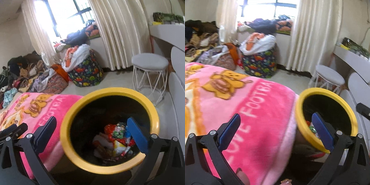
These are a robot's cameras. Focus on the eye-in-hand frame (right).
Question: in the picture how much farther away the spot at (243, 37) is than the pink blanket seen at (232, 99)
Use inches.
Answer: 42.4 inches

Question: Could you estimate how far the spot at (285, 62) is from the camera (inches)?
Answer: 52.5 inches

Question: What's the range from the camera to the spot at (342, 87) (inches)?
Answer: 29.5 inches

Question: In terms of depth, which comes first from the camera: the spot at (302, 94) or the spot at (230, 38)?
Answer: The spot at (302, 94)

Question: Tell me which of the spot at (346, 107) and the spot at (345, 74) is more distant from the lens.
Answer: The spot at (345, 74)

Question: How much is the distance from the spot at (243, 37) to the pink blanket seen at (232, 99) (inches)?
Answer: 63.0 inches

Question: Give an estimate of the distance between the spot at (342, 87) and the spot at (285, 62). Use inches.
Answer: 36.2 inches

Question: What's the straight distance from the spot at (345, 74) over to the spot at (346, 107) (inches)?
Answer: 50.7 inches

